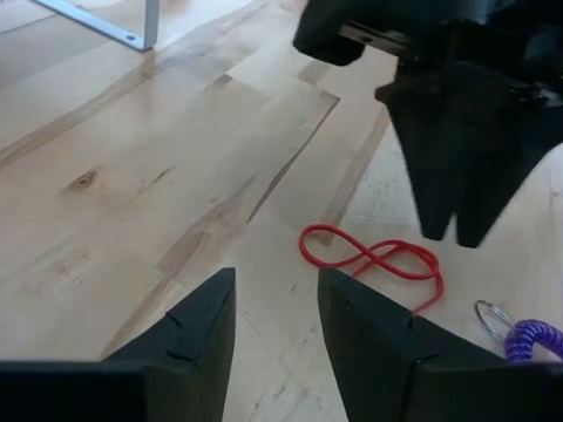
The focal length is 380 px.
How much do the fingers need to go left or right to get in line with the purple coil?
Right 12.9 centimeters.

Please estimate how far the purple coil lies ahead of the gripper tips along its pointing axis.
~5.7 centimeters.

